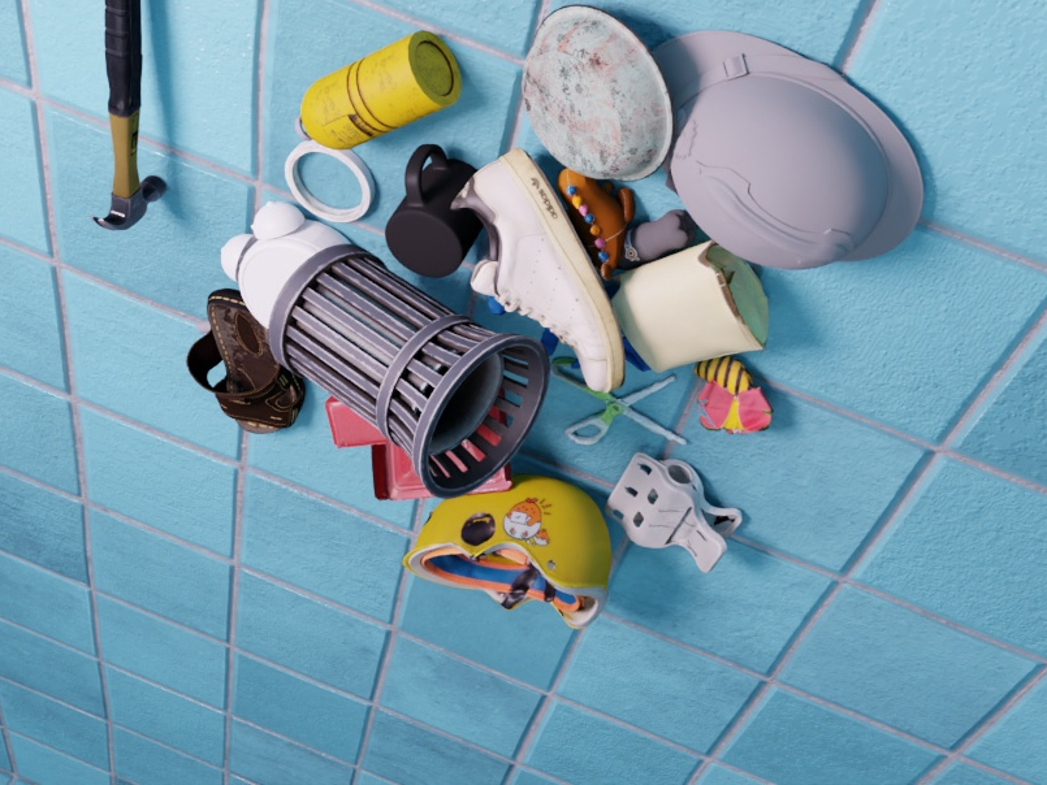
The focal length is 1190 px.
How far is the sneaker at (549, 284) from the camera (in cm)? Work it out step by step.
Edges: (487, 163), (609, 392)
Physical size parallel to the image plane ≈ 23.6 cm
Apparent size = √((609 - 487)² + (392 - 163)²) = 259 px
Depth = focal length · physical size / apparent size = 1190 · 23.6 / 259 = 108.4 cm
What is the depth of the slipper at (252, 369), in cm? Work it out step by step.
Edges: (208, 296), (297, 418)
Physical size parallel to the image plane ≈ 17.4 cm
Apparent size = √((297 - 208)² + (418 - 296)²) = 151 px
Depth = focal length · physical size / apparent size = 1190 · 17.4 / 151 = 137.1 cm
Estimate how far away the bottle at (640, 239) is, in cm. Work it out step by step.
Edges: (594, 260), (695, 223)
Physical size parallel to the image plane ≈ 10.0 cm
Apparent size = √((695 - 594)² + (260 - 223)²) = 108 px
Depth = focal length · physical size / apparent size = 1190 · 10.0 / 108 = 110.2 cm
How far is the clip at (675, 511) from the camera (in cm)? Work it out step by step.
Edges: (615, 485), (726, 550)
Physical size parallel to the image plane ≈ 14.4 cm
Apparent size = √((726 - 615)² + (550 - 485)²) = 129 px
Depth = focal length · physical size / apparent size = 1190 · 14.4 / 129 = 132.8 cm
